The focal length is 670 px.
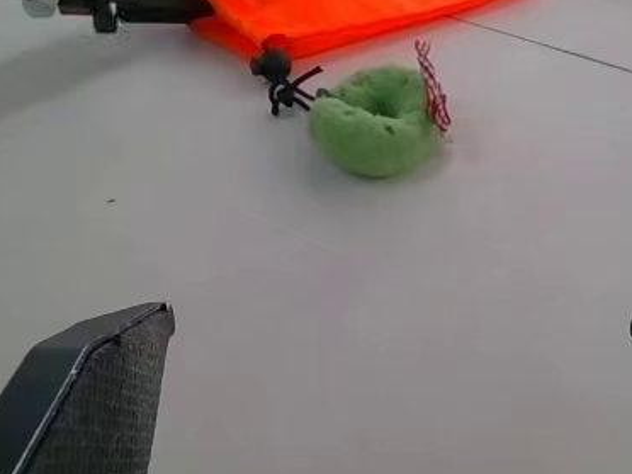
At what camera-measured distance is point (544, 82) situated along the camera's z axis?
1.073 ft

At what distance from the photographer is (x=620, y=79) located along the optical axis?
32.2cm

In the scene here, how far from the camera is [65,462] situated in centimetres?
6.5

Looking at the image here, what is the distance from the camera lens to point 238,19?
36.4 cm

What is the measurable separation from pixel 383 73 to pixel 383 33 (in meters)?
0.097

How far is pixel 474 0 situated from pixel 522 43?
60 mm

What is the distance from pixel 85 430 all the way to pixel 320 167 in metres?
0.221

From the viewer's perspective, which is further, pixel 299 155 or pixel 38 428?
pixel 299 155

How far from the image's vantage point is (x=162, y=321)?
97mm

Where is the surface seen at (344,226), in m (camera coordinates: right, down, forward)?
(0.011, -0.003, 0.249)

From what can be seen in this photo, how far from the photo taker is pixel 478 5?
0.418 metres

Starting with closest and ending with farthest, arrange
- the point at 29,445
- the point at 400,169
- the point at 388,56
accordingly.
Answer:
the point at 29,445 < the point at 400,169 < the point at 388,56

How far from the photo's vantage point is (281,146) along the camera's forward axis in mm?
299

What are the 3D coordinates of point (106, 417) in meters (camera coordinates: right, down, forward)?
(-0.024, 0.020, 0.075)

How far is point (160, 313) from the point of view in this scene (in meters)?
0.097

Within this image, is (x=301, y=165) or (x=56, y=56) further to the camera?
(x=56, y=56)

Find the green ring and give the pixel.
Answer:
[381, 119]

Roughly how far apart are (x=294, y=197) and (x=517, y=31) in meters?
0.196
